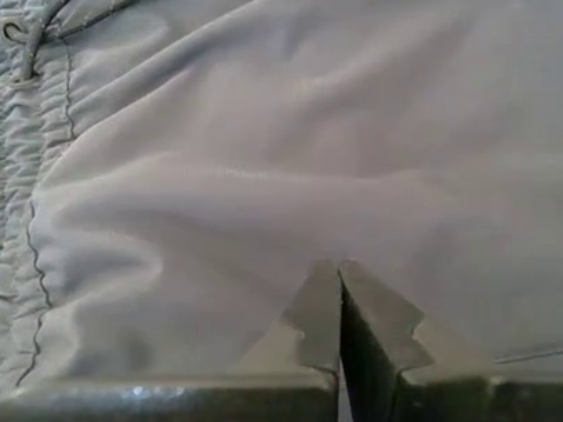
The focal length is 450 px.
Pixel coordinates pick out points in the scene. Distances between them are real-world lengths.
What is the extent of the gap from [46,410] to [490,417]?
0.120ft

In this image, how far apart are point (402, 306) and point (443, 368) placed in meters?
0.021

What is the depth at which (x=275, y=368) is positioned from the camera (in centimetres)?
5.9

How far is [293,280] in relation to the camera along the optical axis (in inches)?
5.91

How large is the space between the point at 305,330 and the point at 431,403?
0.078ft

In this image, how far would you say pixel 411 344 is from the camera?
65 millimetres

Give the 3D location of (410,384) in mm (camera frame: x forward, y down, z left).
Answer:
(57, 22, -17)

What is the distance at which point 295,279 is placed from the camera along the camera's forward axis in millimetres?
150

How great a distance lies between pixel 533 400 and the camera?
34 millimetres

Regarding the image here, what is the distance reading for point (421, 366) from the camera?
59 mm

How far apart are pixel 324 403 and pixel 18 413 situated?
0.94 inches

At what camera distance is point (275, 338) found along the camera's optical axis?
0.068 m

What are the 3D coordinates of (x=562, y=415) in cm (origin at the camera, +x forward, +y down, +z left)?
(3.3, 1.6, -2.2)

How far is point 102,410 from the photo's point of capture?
0.112ft

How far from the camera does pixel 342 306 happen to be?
0.085m

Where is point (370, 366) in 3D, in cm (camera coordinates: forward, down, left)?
(7.4, 2.6, -1.5)
